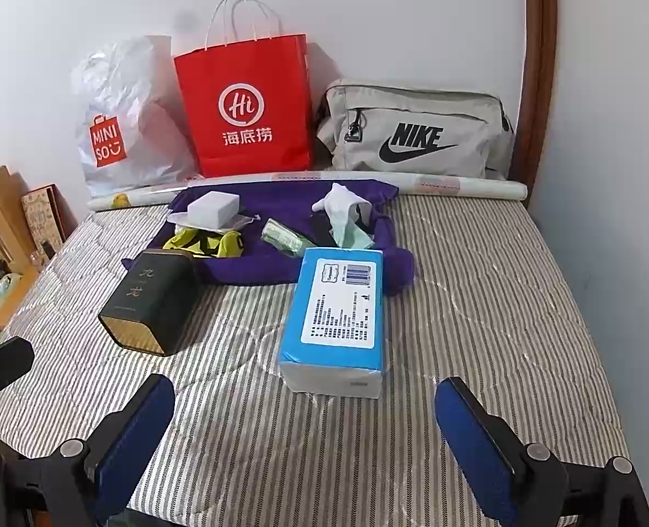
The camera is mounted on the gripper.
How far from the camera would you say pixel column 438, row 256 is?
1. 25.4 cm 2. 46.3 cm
2. 46.3 cm
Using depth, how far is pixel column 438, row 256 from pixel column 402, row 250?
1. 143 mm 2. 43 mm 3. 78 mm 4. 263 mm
3. 78 mm
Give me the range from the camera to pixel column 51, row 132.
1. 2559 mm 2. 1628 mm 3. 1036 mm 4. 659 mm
4. 659 mm
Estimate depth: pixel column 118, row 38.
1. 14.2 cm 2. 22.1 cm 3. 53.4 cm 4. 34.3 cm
3. 53.4 cm
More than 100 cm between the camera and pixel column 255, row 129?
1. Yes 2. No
2. No
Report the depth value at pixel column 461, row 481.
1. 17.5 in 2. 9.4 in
2. 9.4 in
